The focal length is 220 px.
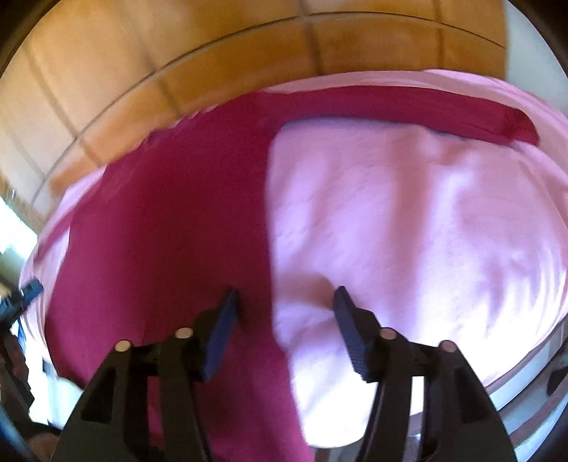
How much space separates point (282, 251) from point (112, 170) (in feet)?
1.394

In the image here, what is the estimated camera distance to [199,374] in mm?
64

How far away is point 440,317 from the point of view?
0.324ft

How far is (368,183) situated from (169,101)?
0.574m

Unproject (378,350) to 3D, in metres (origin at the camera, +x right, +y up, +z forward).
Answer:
(0.037, -0.044, 0.072)

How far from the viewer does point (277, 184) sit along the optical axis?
18.6cm

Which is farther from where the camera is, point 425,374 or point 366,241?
point 366,241

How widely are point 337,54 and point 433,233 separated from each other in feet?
1.770

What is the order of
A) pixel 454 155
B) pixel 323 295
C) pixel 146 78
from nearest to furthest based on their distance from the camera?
pixel 323 295
pixel 454 155
pixel 146 78

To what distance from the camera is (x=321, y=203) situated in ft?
0.538

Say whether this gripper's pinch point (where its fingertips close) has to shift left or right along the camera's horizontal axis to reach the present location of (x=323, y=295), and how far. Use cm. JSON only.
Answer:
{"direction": "right", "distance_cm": 2.3}

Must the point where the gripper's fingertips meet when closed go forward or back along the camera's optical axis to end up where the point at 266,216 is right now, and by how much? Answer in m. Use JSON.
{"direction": "forward", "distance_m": 0.039}

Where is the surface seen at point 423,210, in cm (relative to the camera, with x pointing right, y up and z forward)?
(10.5, 2.0, 14.0)

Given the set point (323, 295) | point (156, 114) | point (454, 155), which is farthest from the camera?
point (156, 114)

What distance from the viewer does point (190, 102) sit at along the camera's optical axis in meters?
0.468

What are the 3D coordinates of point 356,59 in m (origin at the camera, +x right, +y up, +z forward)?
(0.190, 0.468, 0.408)

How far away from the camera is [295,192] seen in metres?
0.176

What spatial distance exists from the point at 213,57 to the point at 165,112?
0.203m

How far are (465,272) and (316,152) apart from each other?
16.6 cm

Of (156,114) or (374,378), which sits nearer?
(374,378)

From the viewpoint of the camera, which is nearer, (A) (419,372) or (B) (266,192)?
(A) (419,372)

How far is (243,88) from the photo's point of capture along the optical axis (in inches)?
18.31

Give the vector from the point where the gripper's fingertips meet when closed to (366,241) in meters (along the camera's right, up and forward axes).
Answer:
(0.055, 0.035, 0.011)

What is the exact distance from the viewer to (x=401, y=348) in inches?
2.58

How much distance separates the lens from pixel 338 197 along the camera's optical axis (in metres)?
0.163

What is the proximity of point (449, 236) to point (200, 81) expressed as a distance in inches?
23.56

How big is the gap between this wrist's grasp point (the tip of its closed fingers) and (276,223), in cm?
5.9
